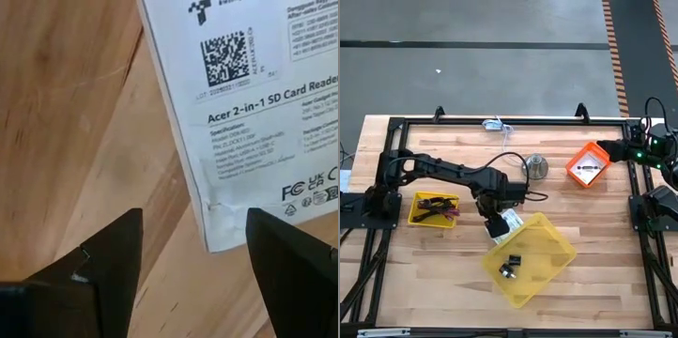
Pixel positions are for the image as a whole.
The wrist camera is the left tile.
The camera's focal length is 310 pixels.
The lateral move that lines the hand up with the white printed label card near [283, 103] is 1 inch to the right.
